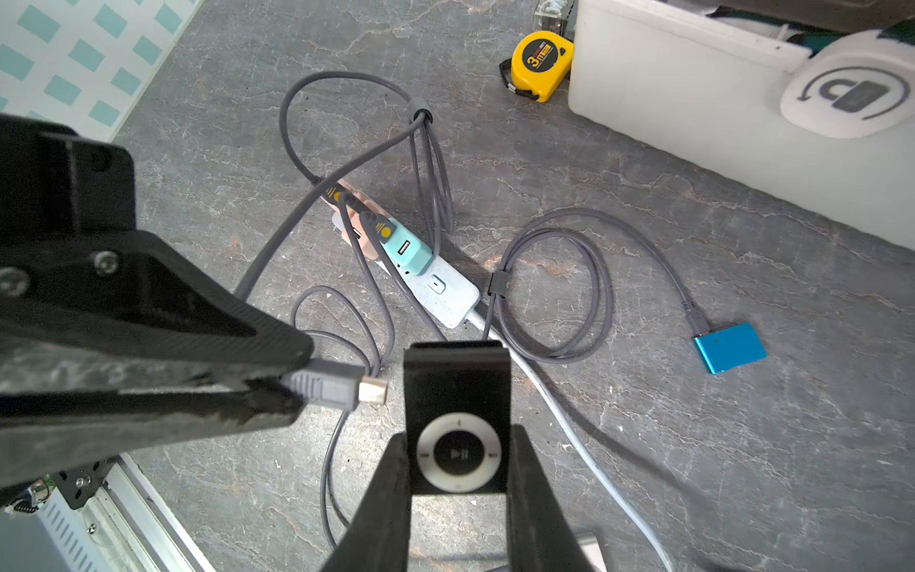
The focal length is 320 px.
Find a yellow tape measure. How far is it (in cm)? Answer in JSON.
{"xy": [538, 64], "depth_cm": 31.8}
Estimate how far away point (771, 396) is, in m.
0.253
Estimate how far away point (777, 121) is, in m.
0.205
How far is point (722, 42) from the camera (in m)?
0.181
